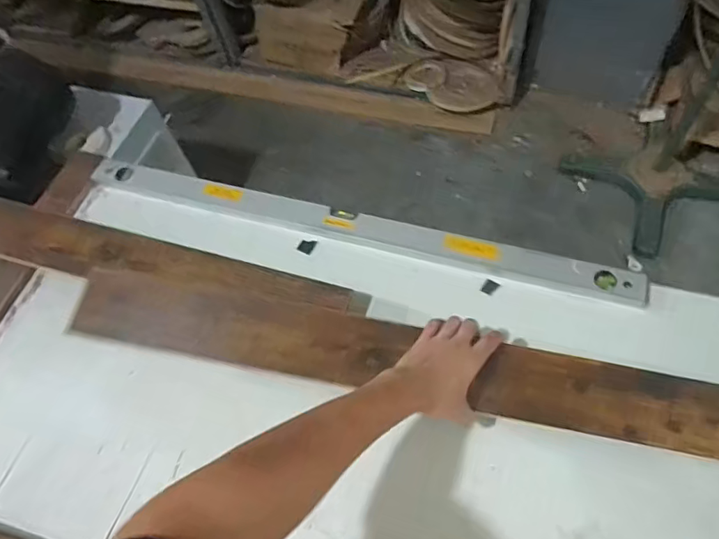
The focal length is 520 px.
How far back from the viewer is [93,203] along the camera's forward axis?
3.253 feet

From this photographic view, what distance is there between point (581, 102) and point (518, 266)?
1404mm

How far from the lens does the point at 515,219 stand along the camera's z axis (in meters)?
1.780

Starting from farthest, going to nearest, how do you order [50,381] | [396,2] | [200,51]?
[200,51]
[396,2]
[50,381]

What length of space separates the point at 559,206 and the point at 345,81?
0.998m

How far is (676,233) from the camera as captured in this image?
1.723 metres

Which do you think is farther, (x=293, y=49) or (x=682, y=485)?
(x=293, y=49)

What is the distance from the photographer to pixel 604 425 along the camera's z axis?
64.0cm

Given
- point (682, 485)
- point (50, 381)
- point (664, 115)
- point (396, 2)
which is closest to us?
point (682, 485)

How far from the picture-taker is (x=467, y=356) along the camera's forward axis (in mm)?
634

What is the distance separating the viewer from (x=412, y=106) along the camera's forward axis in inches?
80.88

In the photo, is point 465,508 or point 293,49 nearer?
point 465,508

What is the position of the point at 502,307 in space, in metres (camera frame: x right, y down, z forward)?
(0.227, 0.060, 0.803)

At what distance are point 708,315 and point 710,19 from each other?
1428 millimetres

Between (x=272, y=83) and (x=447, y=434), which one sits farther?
(x=272, y=83)

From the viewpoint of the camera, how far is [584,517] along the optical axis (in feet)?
2.117

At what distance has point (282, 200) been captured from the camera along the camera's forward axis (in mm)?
899

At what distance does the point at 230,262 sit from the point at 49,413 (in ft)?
1.148

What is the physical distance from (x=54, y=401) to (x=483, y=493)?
64.6cm

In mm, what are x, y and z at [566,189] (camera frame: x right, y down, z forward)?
(735, -283, 1796)

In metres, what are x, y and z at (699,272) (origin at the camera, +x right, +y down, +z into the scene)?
(1.160, 0.011, 1.701)

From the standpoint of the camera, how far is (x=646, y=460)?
638 mm

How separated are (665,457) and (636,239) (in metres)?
1.195
